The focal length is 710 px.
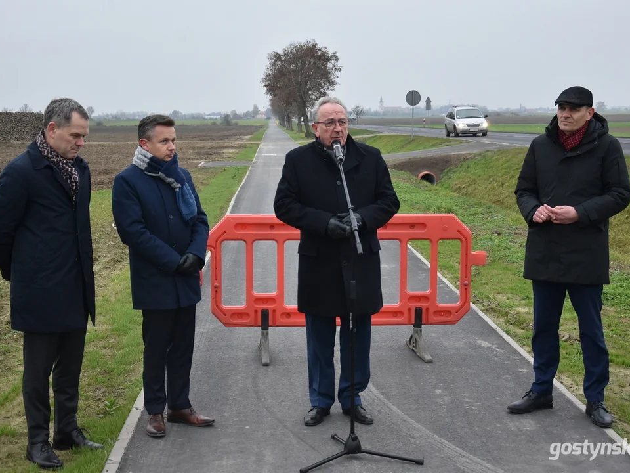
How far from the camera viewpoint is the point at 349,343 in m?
5.26

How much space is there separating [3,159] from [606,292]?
35603 mm

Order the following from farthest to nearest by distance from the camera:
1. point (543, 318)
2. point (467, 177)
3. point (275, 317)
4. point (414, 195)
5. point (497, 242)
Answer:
1. point (467, 177)
2. point (414, 195)
3. point (497, 242)
4. point (275, 317)
5. point (543, 318)

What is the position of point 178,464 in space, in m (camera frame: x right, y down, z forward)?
(-0.87, 1.46, 4.55)

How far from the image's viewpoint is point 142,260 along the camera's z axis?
4904mm

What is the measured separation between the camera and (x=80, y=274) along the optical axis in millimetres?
4711

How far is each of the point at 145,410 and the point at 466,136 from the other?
121 feet

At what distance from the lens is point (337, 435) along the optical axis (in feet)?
16.1

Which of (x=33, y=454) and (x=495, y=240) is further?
(x=495, y=240)

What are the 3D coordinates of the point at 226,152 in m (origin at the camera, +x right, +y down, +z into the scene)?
(-5.92, -5.57, 47.20)

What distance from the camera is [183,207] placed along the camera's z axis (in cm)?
499

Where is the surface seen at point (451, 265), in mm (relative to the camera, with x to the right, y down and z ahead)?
(2133, 455, 10988)

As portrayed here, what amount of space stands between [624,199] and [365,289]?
1975 mm

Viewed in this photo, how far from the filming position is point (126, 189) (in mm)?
4812

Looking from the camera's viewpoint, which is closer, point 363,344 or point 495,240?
point 363,344

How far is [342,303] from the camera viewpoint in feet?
16.4

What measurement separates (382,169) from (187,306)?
170cm

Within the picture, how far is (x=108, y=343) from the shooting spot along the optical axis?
7.11 meters

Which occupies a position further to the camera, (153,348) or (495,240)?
(495,240)

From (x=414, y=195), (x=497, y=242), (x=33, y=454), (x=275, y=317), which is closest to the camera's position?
(x=33, y=454)

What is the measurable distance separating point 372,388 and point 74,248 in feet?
8.83

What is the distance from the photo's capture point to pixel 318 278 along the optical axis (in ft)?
16.5

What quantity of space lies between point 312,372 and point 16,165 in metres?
2.51
